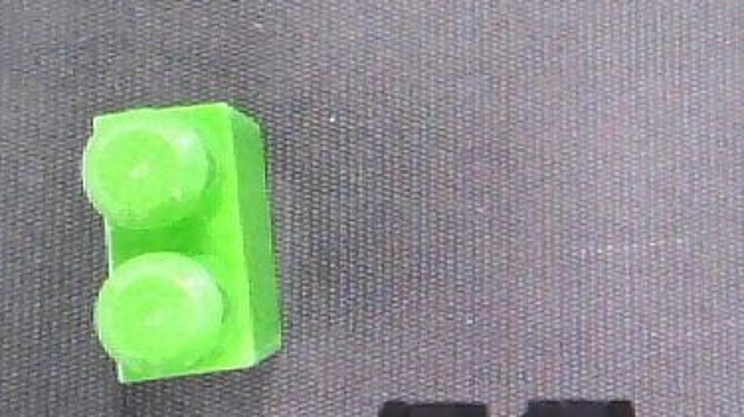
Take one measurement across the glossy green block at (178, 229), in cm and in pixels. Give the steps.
True size ~ 5.7 cm
Edge pixels: (167, 110), (193, 371)
Size in the image = sqrt((193 - 167)**2 + (371 - 110)**2) = 262 px
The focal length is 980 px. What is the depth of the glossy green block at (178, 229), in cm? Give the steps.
Depth = focal length * true size / size in the image = 980 * 5.7 / 262 = 21.3 cm
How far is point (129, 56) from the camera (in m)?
0.26
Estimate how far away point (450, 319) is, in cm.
25.5
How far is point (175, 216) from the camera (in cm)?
21.3
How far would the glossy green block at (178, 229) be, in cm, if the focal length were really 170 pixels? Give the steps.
Depth = focal length * true size / size in the image = 170 * 5.7 / 262 = 3.7 cm
